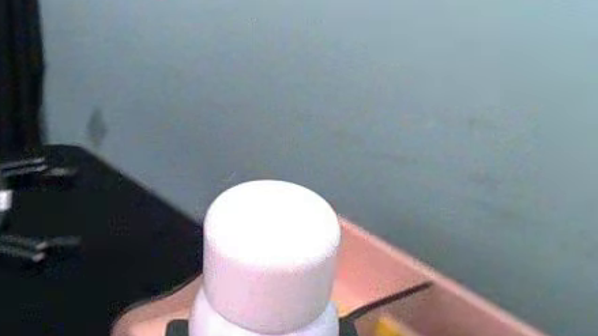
open gripper how much for the white cap? (Unit: cm) Tell me briefly.
=> Best guess: 3.1 cm.
How far does the camera sit from the white cap? (Unit: cm) Answer in a sentence.
=> Its depth is about 12.2 cm.
So how far is the white cap at <273, 234> from the white bottle at <263, 320>? (Unit: cm) Tell me briefly.
=> Roughly 2.1 cm in a straight line.
